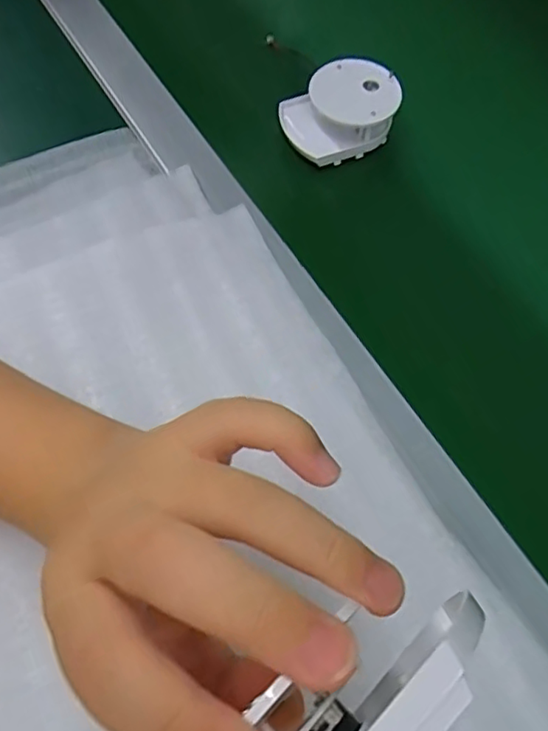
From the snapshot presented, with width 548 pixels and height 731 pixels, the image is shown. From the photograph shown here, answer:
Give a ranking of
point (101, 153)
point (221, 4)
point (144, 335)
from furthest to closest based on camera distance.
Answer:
1. point (221, 4)
2. point (101, 153)
3. point (144, 335)

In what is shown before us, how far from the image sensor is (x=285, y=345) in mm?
335

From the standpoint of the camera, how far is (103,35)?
47.9cm

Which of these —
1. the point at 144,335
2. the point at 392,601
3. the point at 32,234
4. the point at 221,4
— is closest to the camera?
the point at 392,601

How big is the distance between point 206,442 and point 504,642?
199 millimetres

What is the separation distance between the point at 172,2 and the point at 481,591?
4.694 feet

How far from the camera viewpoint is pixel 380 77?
40.9cm

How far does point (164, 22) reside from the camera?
4.588 ft

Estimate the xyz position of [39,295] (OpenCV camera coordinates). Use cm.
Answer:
(-13.7, -4.1, 33.9)

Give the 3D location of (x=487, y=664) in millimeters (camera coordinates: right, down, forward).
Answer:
(101, 141, 273)

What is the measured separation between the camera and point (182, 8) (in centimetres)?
131.5

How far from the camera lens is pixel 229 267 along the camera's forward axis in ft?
1.161

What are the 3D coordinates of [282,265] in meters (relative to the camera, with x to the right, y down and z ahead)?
(0.005, -0.062, 0.357)

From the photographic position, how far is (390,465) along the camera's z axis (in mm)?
305

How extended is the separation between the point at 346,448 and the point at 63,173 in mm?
270

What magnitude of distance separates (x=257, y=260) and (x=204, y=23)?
4.026ft

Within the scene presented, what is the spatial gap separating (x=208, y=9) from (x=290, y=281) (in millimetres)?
1232

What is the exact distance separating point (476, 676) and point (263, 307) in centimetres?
21.9

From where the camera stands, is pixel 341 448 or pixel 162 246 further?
pixel 162 246

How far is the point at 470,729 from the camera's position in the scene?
0.874ft

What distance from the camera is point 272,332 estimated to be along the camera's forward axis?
1.109 ft

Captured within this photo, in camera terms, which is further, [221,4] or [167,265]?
[221,4]

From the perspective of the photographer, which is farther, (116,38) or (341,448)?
(116,38)
